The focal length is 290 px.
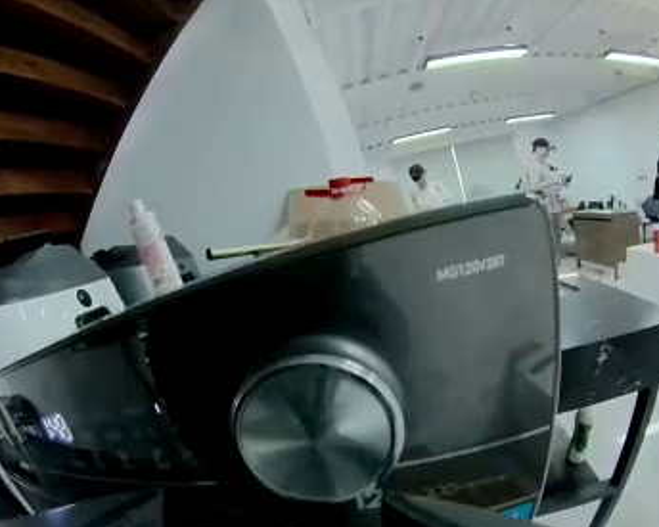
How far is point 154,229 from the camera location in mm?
584

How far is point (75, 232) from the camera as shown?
4.982 feet

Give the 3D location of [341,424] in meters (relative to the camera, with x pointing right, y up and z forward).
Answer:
(0.006, -0.053, 0.088)

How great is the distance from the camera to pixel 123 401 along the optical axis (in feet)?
0.358

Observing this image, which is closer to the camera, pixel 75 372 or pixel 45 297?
pixel 75 372

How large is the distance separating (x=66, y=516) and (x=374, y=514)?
130 mm

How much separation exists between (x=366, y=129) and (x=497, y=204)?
5.901m

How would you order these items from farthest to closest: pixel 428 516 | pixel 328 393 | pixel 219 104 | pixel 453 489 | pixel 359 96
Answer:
pixel 359 96 → pixel 219 104 → pixel 453 489 → pixel 328 393 → pixel 428 516

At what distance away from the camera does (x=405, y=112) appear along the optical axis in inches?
201.84

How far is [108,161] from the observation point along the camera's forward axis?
4.880ft

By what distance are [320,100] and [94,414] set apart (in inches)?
75.21

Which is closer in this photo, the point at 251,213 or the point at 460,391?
the point at 460,391

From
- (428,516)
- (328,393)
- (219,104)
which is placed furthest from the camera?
(219,104)

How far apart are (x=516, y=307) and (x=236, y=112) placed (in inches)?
67.70

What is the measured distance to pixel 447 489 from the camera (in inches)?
4.31

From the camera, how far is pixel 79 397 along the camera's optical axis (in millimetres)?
111

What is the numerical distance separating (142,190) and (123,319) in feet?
5.941

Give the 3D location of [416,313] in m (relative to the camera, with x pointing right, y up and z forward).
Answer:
(0.032, -0.017, 0.105)

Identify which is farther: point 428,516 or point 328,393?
point 328,393

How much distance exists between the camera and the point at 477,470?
10.6 centimetres

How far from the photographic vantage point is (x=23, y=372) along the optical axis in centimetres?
11.7

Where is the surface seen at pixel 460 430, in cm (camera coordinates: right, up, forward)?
(5.8, -6.4, 10.5)

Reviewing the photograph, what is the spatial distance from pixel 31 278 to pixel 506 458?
2.757ft
